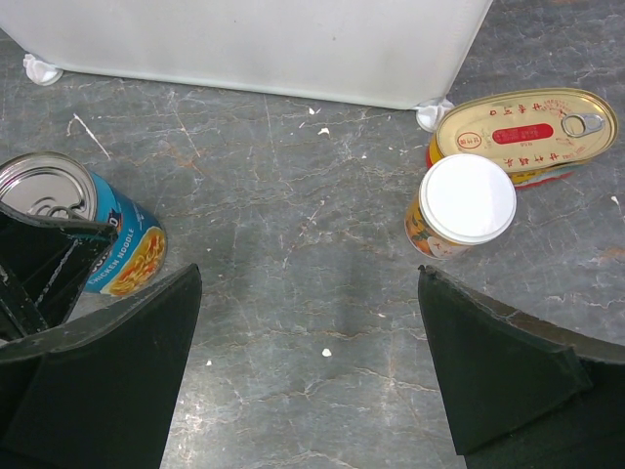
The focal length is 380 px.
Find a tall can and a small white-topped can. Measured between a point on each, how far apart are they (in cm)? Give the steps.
Tall can: pixel (42, 183), depth ≈ 24.6 cm
Small white-topped can: pixel (463, 205), depth ≈ 26.3 cm
Offset in the image plane ≈ 28.1 cm
Depth offset = 26.3 - 24.6 = 1.7 cm
Straight-line distance = √(offset in the image plane² + depth offset²) = √(28.1² + 1.7²) = 28.2 cm
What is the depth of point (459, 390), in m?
0.109
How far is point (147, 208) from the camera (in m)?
0.354
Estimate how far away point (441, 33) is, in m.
0.266
